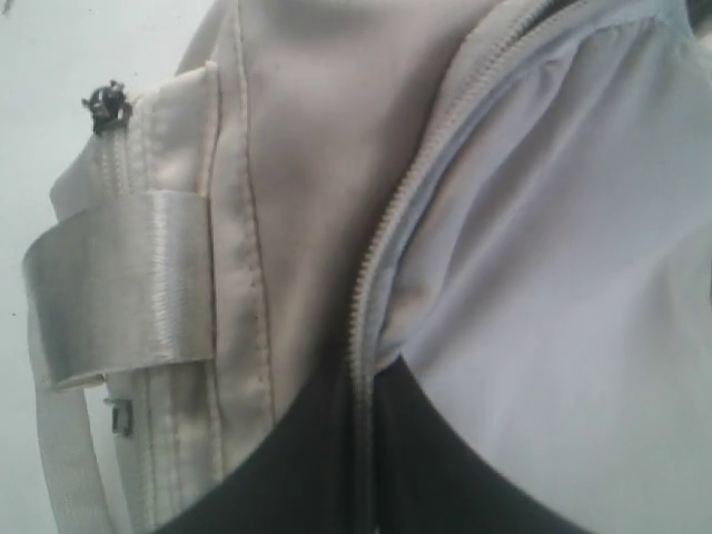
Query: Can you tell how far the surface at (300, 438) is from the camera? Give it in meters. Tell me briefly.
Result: Roughly 0.081 m from the viewpoint.
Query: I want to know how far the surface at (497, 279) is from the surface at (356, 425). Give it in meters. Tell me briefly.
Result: Roughly 0.085 m.
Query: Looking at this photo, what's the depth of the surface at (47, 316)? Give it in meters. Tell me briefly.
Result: 0.126 m.
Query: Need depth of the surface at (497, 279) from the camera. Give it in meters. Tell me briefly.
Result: It's 0.169 m away.
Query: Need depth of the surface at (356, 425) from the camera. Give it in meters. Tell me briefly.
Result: The surface at (356, 425) sits about 0.098 m away.
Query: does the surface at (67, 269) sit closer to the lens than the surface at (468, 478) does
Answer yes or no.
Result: no
